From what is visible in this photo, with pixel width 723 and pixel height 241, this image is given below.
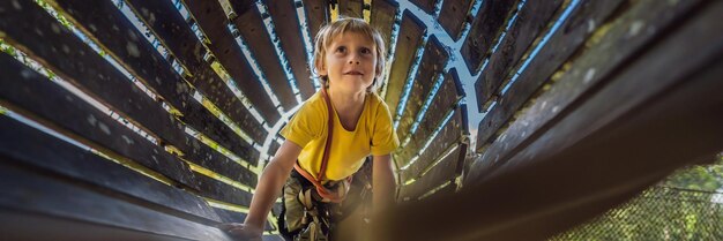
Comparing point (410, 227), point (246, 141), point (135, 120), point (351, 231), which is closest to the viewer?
point (410, 227)

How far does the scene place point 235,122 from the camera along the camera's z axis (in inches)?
91.7

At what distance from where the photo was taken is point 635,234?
1127 millimetres

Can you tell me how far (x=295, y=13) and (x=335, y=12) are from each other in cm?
23

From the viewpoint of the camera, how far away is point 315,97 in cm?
171

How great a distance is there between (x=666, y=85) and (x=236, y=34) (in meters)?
1.96

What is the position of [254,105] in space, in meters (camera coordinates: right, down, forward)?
(-0.56, -0.08, 2.53)

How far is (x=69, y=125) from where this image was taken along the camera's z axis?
3.08ft

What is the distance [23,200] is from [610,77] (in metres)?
0.58

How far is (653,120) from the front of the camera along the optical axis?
0.27 meters

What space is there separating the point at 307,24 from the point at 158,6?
116cm

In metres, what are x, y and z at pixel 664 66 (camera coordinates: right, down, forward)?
(0.19, -0.03, 0.30)

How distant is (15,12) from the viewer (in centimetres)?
82

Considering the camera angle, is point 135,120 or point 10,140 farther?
point 135,120

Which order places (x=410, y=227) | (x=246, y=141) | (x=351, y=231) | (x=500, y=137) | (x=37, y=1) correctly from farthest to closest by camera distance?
(x=246, y=141), (x=351, y=231), (x=500, y=137), (x=37, y=1), (x=410, y=227)

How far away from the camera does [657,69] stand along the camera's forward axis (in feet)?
0.99

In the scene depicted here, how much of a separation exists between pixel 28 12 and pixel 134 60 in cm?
48

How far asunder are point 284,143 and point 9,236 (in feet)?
3.64

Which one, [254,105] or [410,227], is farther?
[254,105]

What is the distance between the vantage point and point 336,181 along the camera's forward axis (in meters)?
1.87

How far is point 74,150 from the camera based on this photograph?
33.3 inches

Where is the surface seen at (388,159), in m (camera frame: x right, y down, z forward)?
(0.10, 0.14, 1.77)

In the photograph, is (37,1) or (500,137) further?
(500,137)
